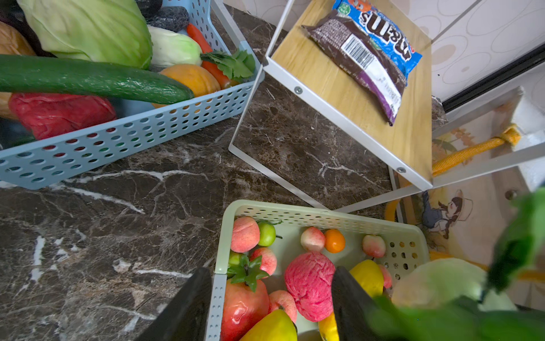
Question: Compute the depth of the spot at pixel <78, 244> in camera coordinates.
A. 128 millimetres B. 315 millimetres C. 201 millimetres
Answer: C

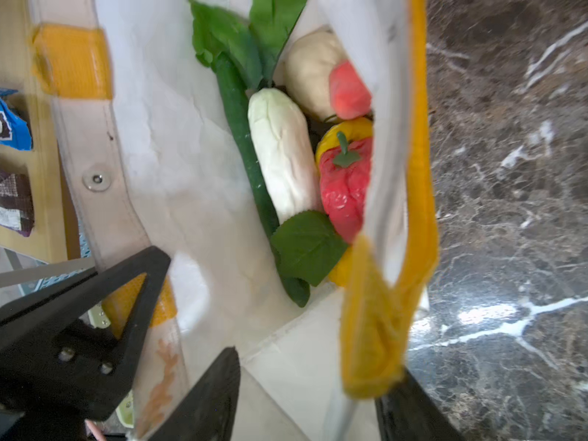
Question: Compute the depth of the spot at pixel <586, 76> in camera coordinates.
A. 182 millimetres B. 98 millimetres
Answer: A

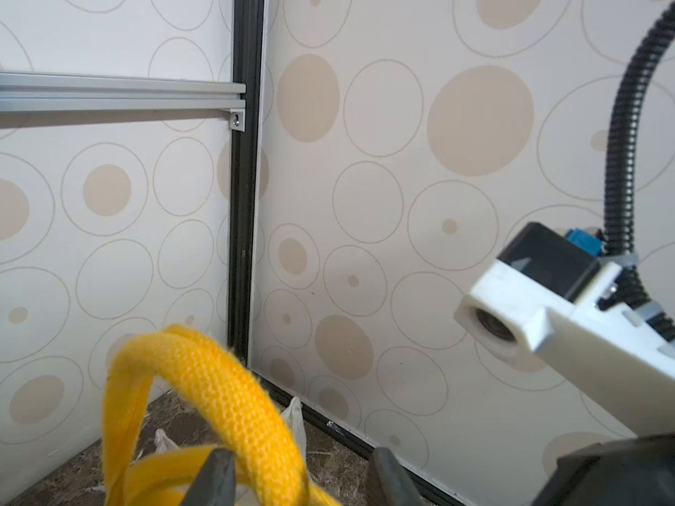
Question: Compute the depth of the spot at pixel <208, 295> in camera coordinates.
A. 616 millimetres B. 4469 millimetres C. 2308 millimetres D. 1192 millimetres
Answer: A

